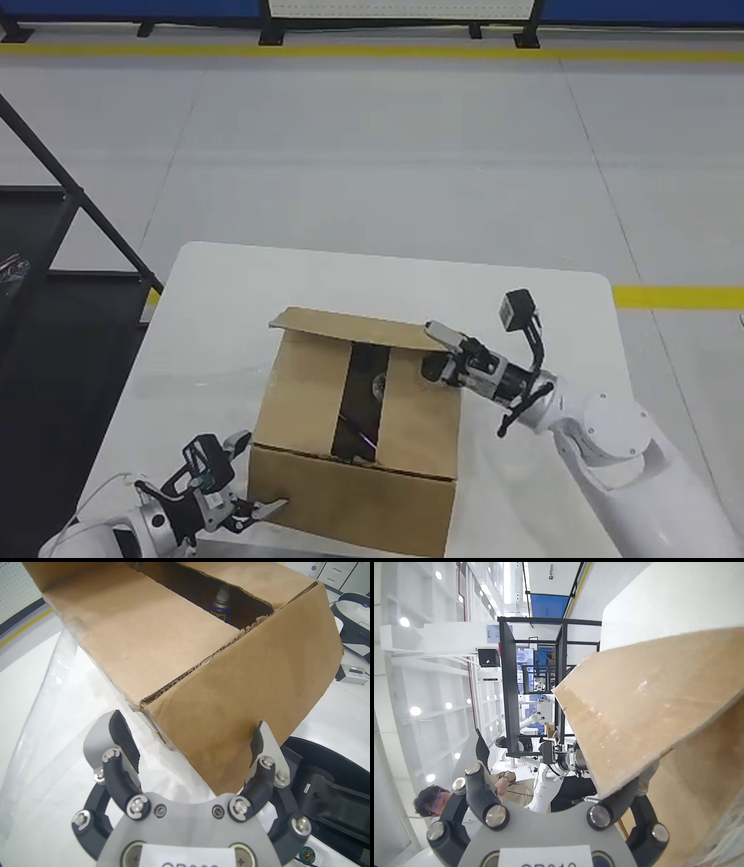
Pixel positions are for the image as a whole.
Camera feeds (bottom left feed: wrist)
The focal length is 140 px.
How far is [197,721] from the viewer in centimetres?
10.3

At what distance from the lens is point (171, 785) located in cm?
21.2

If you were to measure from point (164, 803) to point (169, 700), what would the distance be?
0.191 ft

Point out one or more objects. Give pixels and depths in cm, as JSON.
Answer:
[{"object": "can", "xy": [221, 604], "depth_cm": 25.0}]

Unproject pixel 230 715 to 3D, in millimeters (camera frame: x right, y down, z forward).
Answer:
(36, 1, 116)

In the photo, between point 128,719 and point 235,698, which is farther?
point 128,719

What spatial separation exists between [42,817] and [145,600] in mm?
340

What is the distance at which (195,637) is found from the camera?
11.2cm

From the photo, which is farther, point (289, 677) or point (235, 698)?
point (289, 677)

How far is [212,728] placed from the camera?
10.9 cm

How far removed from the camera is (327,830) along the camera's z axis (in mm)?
408

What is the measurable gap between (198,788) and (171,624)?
0.22 meters

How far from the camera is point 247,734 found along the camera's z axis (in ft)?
0.41

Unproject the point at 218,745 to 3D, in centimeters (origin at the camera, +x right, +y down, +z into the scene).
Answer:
(2.5, 2.6, 11.4)

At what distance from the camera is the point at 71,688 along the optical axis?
0.28 meters

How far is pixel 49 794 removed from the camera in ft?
0.68

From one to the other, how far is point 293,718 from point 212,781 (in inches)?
4.75

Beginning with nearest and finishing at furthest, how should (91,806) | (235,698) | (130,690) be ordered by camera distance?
(91,806) → (130,690) → (235,698)
